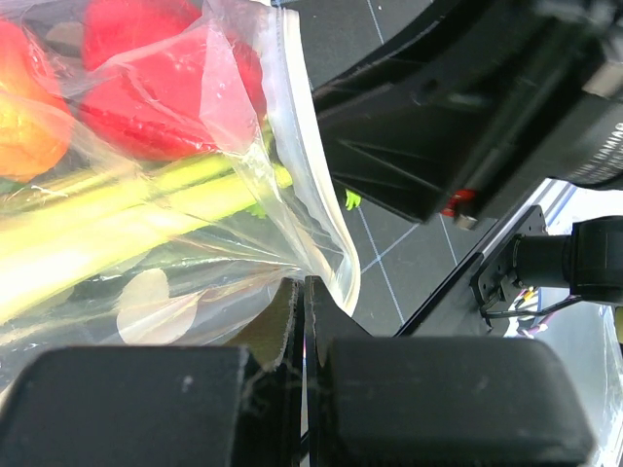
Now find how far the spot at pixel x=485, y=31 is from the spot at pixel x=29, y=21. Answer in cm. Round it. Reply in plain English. Going straight from the spot at pixel x=29, y=21 to the spot at pixel x=485, y=31 covers 20 cm.
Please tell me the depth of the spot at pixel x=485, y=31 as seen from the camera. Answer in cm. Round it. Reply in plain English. Measured from the camera, the spot at pixel x=485, y=31 is 11 cm away.
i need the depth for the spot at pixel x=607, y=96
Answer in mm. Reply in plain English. The spot at pixel x=607, y=96 appears at a camera distance of 108 mm.
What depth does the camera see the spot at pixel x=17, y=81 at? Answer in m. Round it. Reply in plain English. From where the picture was taken, the spot at pixel x=17, y=81 is about 0.16 m away.
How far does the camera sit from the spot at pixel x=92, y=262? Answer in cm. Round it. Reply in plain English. Seen from the camera, the spot at pixel x=92, y=262 lies at a depth of 18 cm.
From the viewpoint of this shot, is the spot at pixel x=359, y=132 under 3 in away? No.
